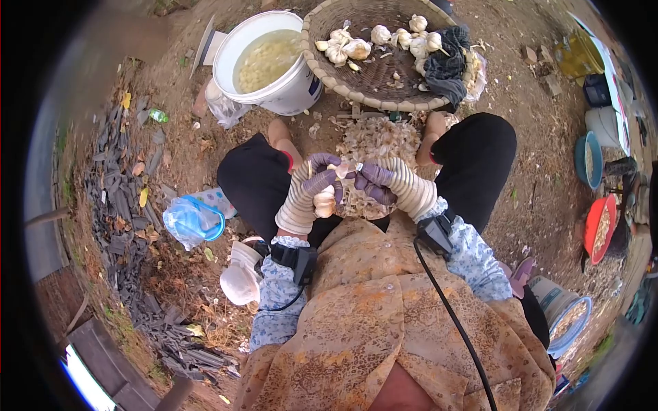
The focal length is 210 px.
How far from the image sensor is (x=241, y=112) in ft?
2.611

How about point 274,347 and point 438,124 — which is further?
point 438,124

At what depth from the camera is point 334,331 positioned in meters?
0.228

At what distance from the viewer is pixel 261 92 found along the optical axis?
0.472m

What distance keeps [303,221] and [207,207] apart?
57.2 cm

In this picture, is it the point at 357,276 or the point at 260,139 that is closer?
the point at 357,276

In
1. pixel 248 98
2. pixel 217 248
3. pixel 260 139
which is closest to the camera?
pixel 248 98

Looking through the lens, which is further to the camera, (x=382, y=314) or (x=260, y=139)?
(x=260, y=139)

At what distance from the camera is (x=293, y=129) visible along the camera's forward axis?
84.6 cm

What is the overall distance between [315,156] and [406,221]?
0.683ft

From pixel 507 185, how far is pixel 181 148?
1.850 metres

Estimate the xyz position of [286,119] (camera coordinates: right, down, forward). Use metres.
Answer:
(-0.260, -0.393, 0.842)

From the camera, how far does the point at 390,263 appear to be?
304 millimetres

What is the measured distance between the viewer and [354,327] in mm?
220

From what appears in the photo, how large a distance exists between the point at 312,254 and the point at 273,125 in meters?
0.693

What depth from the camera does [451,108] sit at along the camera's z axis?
0.472m

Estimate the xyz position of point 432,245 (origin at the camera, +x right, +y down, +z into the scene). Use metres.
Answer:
(0.142, 0.060, 0.323)

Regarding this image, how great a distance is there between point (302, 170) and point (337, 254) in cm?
15.8

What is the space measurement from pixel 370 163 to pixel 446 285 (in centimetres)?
21.9

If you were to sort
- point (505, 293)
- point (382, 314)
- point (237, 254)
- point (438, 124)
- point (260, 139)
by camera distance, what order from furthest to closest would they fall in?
1. point (237, 254)
2. point (438, 124)
3. point (260, 139)
4. point (505, 293)
5. point (382, 314)

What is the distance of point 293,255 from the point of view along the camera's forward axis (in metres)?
0.370

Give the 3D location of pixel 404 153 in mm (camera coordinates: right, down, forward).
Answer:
(222, -211, 763)

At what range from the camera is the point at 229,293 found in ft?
2.490
